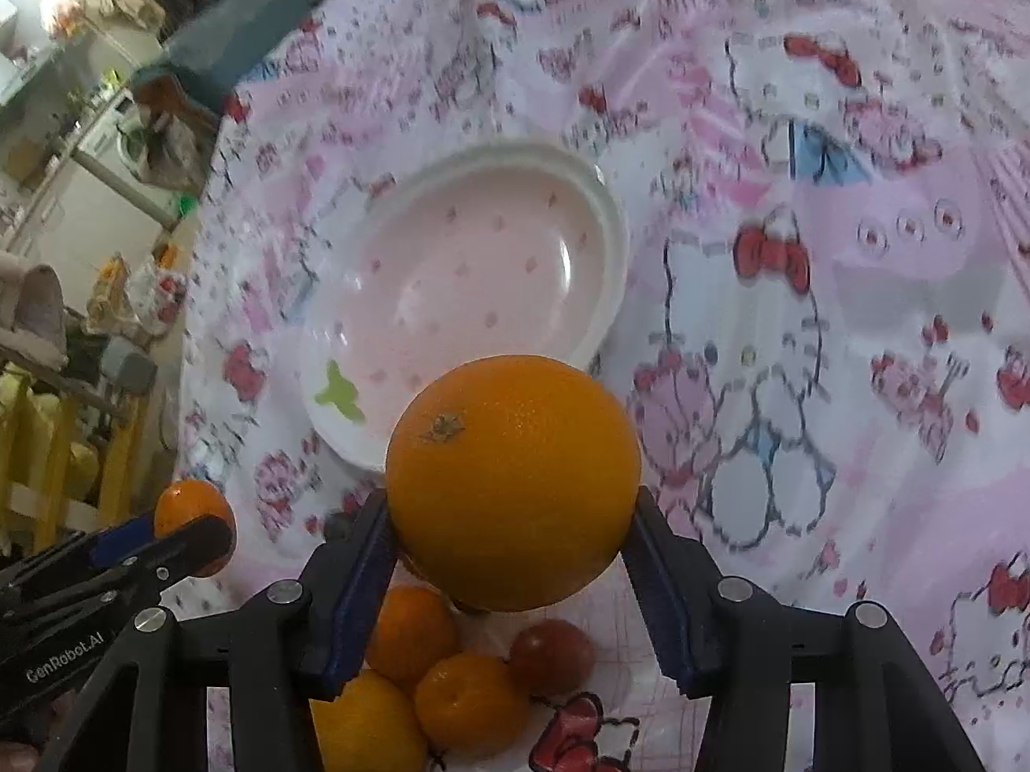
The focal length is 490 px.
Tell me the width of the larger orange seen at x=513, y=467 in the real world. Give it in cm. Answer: I'd say 6cm.
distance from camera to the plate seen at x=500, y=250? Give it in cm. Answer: I'd estimate 27cm.
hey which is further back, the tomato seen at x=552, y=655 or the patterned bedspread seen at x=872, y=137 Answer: The patterned bedspread, it's more distant.
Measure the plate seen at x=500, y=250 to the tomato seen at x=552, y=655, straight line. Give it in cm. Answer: Estimated: 21cm.
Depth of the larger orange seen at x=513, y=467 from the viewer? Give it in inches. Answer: Maybe 4in.
